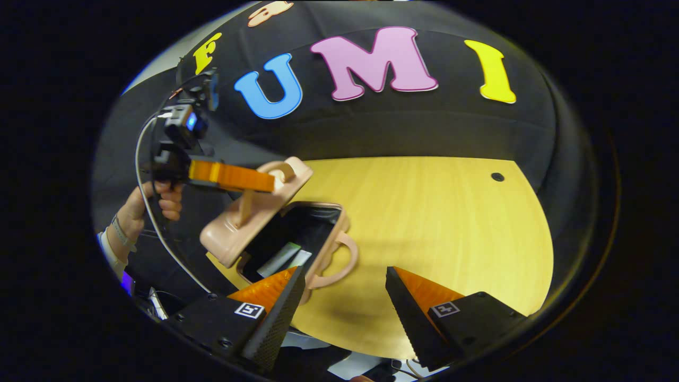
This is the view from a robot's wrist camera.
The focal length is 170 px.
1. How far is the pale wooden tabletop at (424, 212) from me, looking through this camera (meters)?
0.44 meters
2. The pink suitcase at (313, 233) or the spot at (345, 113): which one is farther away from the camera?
the spot at (345, 113)
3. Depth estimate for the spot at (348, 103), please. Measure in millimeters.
532 millimeters
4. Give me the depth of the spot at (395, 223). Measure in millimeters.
449 millimeters
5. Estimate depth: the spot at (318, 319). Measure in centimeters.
29 centimeters
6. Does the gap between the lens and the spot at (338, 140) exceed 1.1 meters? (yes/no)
no
